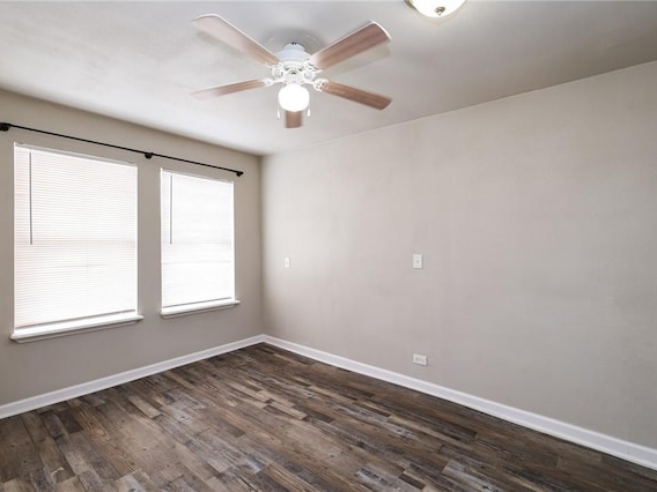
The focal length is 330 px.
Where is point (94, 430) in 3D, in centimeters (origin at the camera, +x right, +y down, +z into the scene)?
(-172, 136, 236)

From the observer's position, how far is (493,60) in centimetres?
209

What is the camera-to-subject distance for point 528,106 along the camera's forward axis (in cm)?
253

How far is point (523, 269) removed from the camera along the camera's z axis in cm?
257

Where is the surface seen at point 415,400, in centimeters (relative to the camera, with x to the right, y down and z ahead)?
(77, 136, 290)

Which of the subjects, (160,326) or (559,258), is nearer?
(559,258)

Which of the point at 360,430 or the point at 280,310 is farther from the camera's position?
the point at 280,310

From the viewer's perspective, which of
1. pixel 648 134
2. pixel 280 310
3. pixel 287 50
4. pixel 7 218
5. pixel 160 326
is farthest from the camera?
pixel 280 310

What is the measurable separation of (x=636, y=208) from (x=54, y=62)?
154 inches

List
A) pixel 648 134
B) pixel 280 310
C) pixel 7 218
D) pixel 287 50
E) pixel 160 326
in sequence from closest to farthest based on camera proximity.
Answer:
pixel 287 50 → pixel 648 134 → pixel 7 218 → pixel 160 326 → pixel 280 310

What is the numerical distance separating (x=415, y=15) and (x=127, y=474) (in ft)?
9.98

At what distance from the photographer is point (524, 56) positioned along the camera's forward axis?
2040mm

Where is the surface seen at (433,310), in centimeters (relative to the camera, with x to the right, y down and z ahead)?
(95, 59, 301)

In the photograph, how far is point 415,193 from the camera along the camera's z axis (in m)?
3.10

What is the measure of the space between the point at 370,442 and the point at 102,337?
258cm

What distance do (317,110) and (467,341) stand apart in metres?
2.39

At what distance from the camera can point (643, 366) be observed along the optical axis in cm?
215

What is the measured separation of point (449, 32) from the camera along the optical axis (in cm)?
180

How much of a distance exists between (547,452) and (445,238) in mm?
1663

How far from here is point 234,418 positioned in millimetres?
2569

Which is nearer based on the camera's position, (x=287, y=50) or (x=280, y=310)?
(x=287, y=50)

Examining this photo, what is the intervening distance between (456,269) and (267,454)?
2.05 metres

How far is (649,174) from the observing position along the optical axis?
2.13 meters
